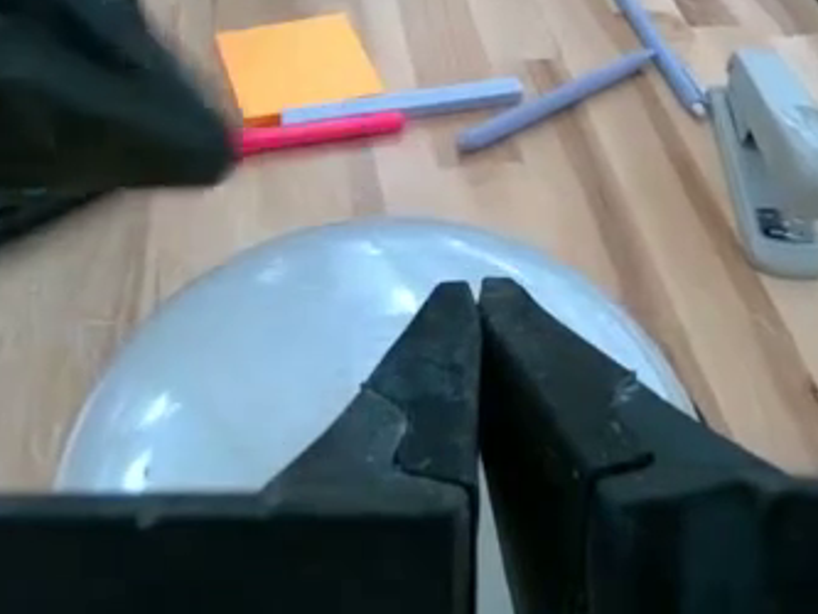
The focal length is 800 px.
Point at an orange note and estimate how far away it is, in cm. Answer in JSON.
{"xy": [298, 62], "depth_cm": 35.6}
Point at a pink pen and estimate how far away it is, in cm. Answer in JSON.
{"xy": [377, 124], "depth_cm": 33.3}
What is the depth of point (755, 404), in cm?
26.7
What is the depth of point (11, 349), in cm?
26.8
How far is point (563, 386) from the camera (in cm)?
7.4
